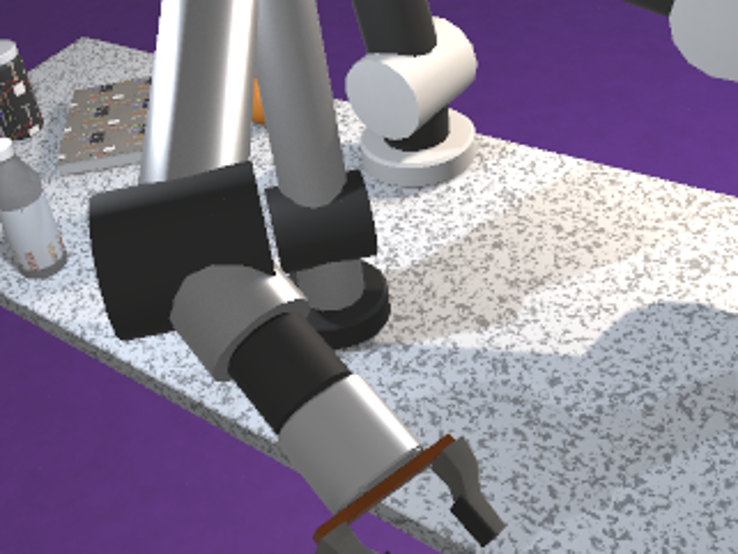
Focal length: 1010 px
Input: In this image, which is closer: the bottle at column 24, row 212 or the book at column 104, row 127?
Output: bottle
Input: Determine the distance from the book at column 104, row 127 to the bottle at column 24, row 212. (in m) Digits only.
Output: 0.31
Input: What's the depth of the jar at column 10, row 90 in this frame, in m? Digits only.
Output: 1.38
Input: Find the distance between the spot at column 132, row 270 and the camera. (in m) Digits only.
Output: 0.53
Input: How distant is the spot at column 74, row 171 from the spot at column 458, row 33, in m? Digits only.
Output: 0.54
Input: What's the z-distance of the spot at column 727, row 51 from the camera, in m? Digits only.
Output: 0.97
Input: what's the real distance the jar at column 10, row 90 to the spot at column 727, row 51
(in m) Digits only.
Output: 0.92
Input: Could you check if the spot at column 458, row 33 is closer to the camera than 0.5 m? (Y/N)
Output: N.
